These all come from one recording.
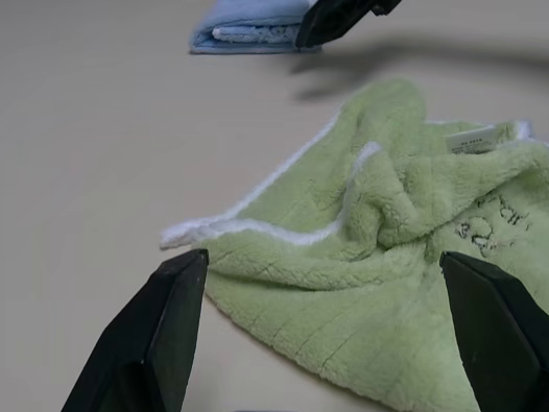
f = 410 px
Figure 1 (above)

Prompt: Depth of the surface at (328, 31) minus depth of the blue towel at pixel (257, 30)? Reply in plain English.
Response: Approximately -0.145 m.

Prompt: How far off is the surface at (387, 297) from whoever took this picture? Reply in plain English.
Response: About 0.211 m from the camera.

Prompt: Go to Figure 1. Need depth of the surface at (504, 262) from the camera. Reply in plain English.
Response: Somewhere near 0.218 m.

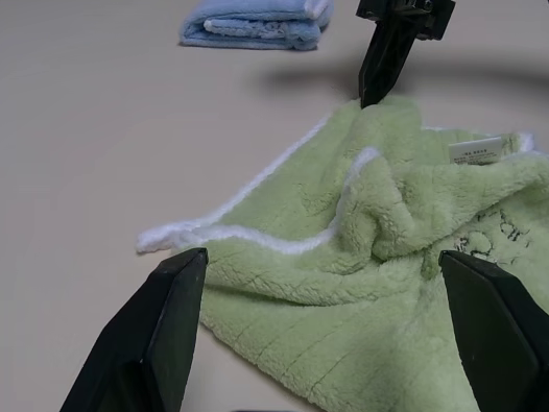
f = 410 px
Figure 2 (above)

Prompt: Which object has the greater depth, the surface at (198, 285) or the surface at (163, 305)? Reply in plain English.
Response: The surface at (198, 285) lies farther out.

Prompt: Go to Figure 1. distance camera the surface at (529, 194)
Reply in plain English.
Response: Roughly 0.246 m.

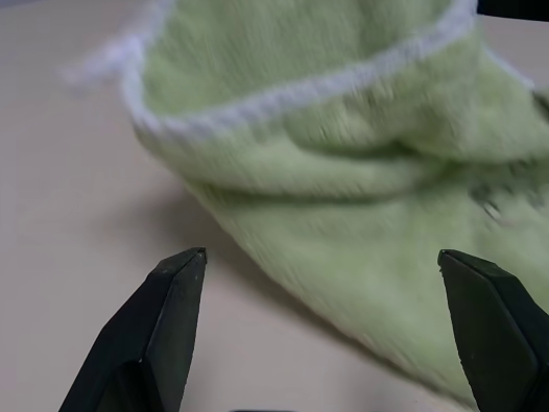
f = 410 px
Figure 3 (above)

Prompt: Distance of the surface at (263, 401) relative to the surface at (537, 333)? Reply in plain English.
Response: It's about 0.150 m.

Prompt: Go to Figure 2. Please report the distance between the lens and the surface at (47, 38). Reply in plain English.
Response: It's roughly 0.558 m from the lens.

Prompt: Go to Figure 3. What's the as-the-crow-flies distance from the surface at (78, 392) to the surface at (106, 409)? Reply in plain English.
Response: Close to 0.005 m.

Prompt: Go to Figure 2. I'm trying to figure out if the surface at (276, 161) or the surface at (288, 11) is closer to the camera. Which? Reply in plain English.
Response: The surface at (276, 161) is closest.

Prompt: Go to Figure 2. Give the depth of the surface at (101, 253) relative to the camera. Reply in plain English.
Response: Close to 0.254 m.

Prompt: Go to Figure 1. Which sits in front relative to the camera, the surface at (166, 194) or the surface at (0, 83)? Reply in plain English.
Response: The nearer one is the surface at (166, 194).

